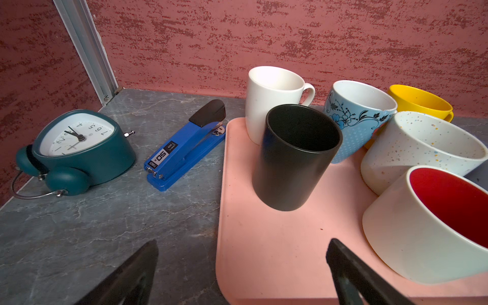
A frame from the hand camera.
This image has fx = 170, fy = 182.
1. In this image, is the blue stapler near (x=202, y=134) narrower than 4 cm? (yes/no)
no
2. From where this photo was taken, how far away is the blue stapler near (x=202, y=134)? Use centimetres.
25.3
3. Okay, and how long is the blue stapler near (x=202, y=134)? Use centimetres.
14.5
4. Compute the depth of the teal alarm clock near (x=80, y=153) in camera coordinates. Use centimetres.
18.5
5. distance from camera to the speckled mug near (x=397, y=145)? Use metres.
0.205
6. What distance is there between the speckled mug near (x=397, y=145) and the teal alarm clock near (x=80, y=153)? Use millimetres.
360
